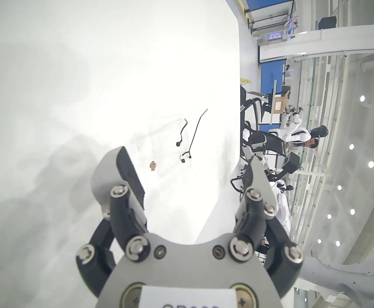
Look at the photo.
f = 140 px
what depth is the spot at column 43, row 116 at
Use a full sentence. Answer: Measured from the camera, the spot at column 43, row 116 is 3.7 in away.
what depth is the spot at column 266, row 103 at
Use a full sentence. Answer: Measured from the camera, the spot at column 266, row 103 is 84.4 in away.
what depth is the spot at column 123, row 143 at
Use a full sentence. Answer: Measured from the camera, the spot at column 123, row 143 is 6.0 in away.
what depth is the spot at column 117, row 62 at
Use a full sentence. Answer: Measured from the camera, the spot at column 117, row 62 is 5.5 in away.
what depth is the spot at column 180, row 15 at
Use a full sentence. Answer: Measured from the camera, the spot at column 180, row 15 is 8.4 in away.
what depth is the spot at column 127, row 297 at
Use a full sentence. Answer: Measured from the camera, the spot at column 127, row 297 is 1.8 in away.
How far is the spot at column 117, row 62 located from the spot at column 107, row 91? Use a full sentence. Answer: From the spot at column 117, row 62 to the spot at column 107, row 91 it is 1.3 in.
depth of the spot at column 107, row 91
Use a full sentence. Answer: Relative to the camera, the spot at column 107, row 91 sits at a depth of 5.2 in.
